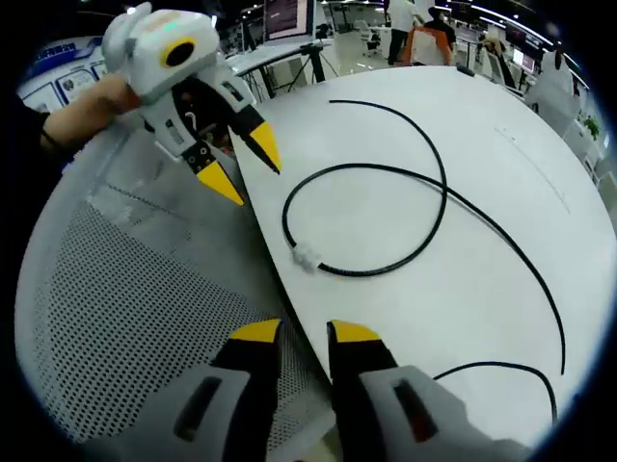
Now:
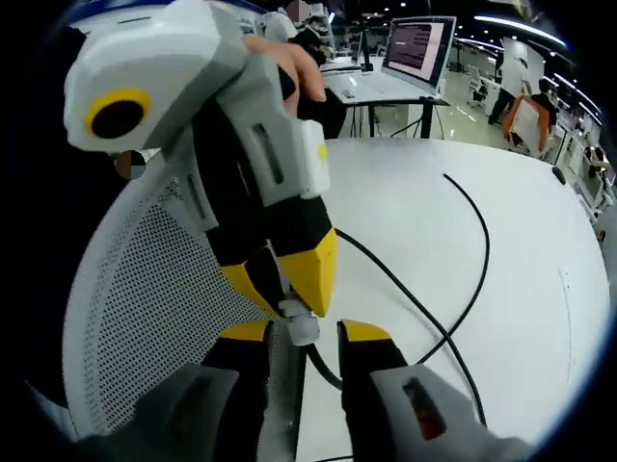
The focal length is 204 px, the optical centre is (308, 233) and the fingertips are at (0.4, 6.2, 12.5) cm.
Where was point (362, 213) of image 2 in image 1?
[290, 153]
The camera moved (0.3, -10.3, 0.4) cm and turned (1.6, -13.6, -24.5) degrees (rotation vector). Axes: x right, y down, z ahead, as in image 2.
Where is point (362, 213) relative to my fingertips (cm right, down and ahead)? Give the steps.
Match in image 1: (290, 153)
Lens distortion: too large to triangulate
Depth ≈ 34.4 cm
Right of the camera ≈ 9.4 cm
Down from the camera ≈ -3.5 cm
Offset = (right, down, depth) − fingertips = (9.4, -3.5, 34.4) − (0.4, 6.2, 12.5) = (9.0, -9.7, 21.9) cm
Would closing now pinch that exact spot? no
